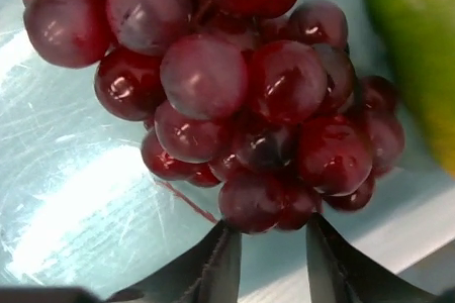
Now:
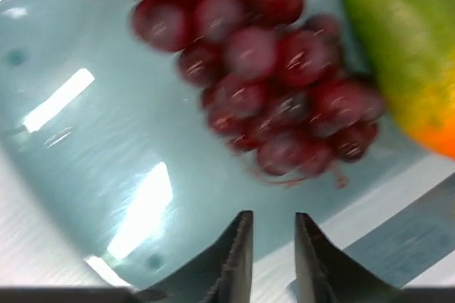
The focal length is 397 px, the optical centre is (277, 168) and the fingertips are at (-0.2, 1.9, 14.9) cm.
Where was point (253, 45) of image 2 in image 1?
[204, 67]
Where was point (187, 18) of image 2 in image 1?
[98, 10]
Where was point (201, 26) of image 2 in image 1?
[117, 26]
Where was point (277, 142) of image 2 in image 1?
[246, 193]
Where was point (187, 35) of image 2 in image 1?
[99, 40]
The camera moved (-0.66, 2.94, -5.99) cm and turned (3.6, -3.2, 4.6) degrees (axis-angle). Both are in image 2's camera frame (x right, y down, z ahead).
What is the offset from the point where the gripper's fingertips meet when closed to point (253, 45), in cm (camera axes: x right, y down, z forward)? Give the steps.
Match in image 1: (204, 67)
Lens distortion: small
Corrected for the turn = (204, 67) rotated by (-3.6, 3.2, -4.6) degrees = (221, 99)
Parallax in y = 99 - 45 = 54 px
Pixels from centre = 99 - 168 = -69 px
Depth = (focal length * move down - pixels from centre * move ahead) / parallax = (397 * 2.94 - (-69) * (-5.99)) / 54 = (1167.18 - 413.31) / 54 = 753.87 / 54 = 14.0 cm
Right of the camera = (x - centre x) * depth / focal length = (253 - 277) * 14.0 / 397 = -0.8 cm
Down from the camera = (y - centre y) * depth / focal length = (45 - 168) * 14.0 / 397 = -4.3 cm
From the fingertips = (right, down, depth) - fingertips = (-0.8, -4.3, 14.0) - (-0.2, 1.9, 14.9) = (-0.6, -6.2, -0.9) cm
Between the fingers? no
